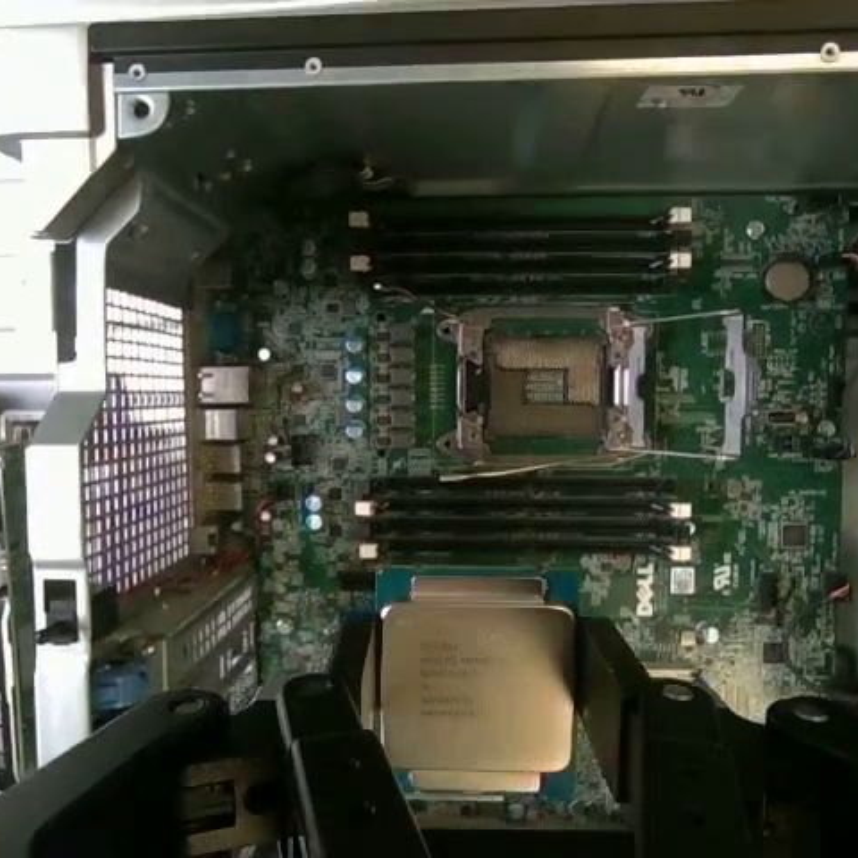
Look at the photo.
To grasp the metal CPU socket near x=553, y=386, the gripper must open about 2 inches.
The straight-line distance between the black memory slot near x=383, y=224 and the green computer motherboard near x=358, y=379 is 3 inches.
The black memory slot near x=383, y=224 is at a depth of 13 inches.
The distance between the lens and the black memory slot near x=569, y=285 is 13 inches.
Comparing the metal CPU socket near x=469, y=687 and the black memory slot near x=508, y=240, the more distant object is the black memory slot.
